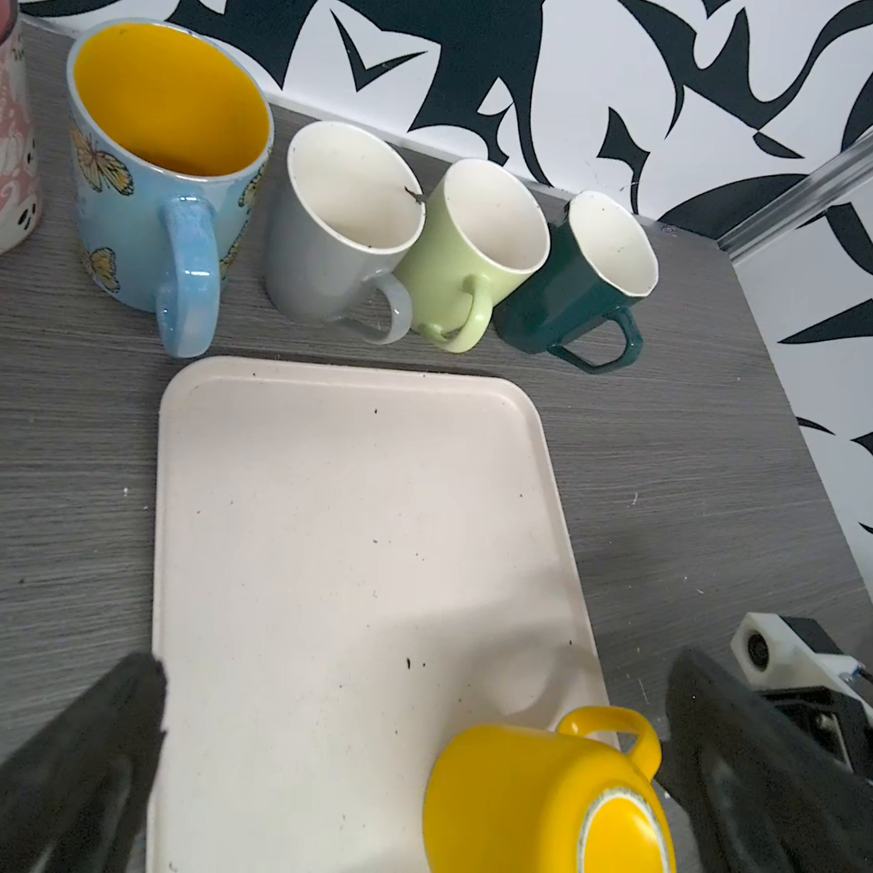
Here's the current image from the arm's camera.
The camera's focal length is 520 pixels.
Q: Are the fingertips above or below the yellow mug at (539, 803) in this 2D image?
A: above
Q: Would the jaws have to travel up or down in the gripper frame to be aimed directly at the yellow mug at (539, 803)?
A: down
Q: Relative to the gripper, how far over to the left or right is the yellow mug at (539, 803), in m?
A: right 0.059 meters
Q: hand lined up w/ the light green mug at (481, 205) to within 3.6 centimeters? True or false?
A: false
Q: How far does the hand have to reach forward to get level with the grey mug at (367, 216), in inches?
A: 10.1 inches
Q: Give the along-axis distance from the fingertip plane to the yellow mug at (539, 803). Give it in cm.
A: 6.7 centimeters
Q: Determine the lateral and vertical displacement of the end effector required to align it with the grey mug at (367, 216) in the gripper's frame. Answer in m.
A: left 0.022 meters, then up 0.033 meters
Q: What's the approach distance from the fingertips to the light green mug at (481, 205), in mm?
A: 313 millimeters
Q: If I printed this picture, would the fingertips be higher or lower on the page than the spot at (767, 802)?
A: higher
